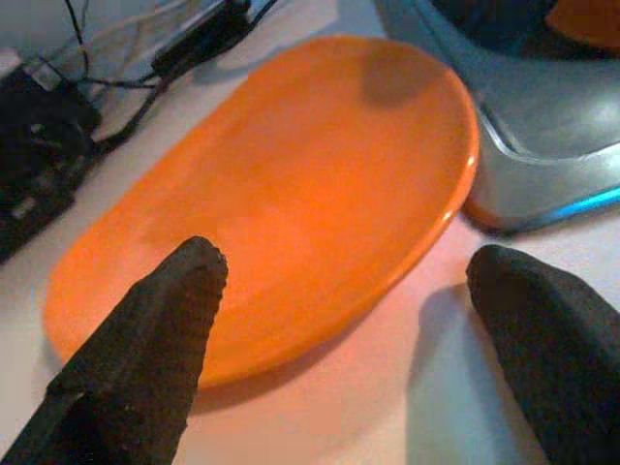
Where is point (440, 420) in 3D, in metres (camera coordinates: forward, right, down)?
(0.098, 0.032, 0.046)

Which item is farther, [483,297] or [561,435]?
[483,297]

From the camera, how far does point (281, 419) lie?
0.393 feet

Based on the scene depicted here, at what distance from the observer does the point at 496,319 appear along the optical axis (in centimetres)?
8.8

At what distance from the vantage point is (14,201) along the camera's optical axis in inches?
14.99

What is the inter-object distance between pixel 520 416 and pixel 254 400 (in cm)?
7.8

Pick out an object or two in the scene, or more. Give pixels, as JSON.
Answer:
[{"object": "orange plate", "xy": [290, 195]}]

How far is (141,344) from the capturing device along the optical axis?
6.3 centimetres

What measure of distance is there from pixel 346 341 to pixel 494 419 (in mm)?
47

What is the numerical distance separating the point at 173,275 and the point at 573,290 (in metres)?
0.076

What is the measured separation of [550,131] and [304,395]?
0.390 ft

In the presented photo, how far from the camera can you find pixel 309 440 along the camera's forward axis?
0.368 ft

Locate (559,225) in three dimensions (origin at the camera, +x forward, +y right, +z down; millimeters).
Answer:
(112, 71, -3)

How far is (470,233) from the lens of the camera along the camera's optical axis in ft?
0.406

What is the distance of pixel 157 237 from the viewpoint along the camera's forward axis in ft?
0.772

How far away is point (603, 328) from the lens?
62 millimetres

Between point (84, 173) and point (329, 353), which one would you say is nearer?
point (329, 353)

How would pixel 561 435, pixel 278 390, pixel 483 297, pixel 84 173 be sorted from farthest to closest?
pixel 84 173
pixel 278 390
pixel 483 297
pixel 561 435
